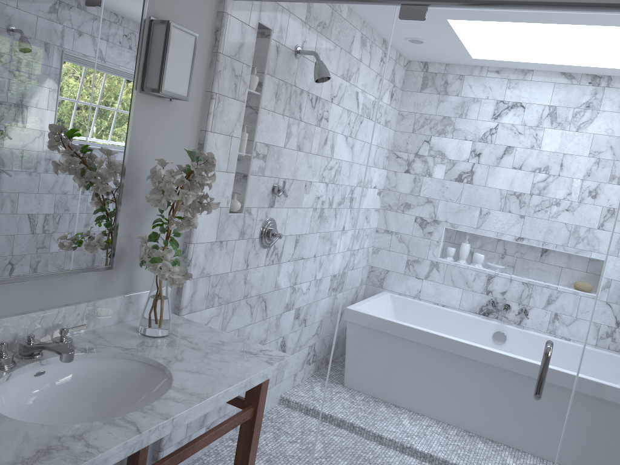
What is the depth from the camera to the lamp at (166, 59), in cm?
197.1
